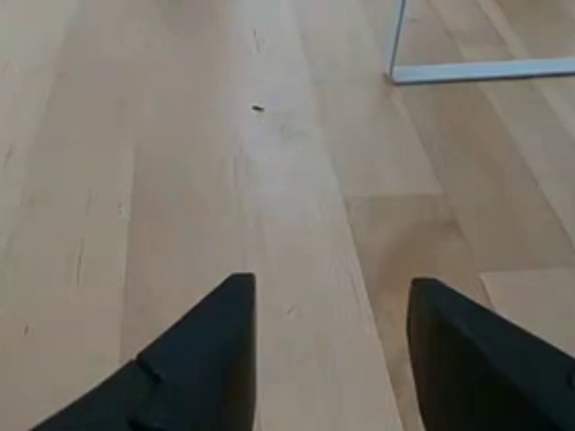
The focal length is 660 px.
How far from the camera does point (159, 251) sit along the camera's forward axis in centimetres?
26.5

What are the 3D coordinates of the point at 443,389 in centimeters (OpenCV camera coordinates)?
(2.1, 2.3, 9.0)

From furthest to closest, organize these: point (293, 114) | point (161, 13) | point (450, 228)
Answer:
1. point (161, 13)
2. point (293, 114)
3. point (450, 228)

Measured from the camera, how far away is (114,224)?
274 millimetres

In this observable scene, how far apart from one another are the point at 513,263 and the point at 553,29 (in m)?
0.219

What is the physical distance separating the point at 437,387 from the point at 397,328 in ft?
0.503

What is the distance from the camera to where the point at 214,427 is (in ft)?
0.232

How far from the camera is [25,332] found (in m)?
0.233

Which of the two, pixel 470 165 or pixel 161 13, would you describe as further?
pixel 161 13

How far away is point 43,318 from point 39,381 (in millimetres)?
26

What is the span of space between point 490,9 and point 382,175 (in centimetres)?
20.0

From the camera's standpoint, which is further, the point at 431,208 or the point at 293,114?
the point at 293,114

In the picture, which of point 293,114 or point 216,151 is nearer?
point 216,151

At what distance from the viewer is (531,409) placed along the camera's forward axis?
67 millimetres

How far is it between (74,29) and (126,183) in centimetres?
14.9

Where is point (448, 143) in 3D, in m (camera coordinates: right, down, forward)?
(0.079, -0.036, 0.328)

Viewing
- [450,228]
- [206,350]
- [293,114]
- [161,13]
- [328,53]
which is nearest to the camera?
[206,350]

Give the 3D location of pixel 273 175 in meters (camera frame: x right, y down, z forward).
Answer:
(-0.007, -0.018, 0.303)

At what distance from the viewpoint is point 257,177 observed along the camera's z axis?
30.1 centimetres

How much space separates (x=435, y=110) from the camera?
0.347 meters

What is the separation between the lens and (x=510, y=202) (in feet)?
0.980

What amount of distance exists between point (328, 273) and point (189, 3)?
0.239m

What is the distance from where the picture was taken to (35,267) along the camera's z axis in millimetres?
255
